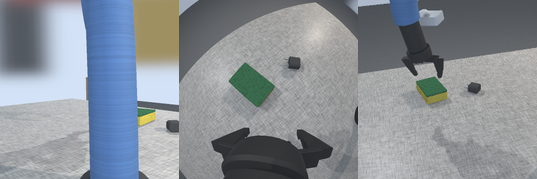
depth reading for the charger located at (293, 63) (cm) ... 24
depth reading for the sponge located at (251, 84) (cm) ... 23
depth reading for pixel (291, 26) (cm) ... 30
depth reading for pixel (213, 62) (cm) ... 28
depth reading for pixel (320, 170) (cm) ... 20
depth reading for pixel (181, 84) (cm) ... 27
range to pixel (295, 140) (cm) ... 23
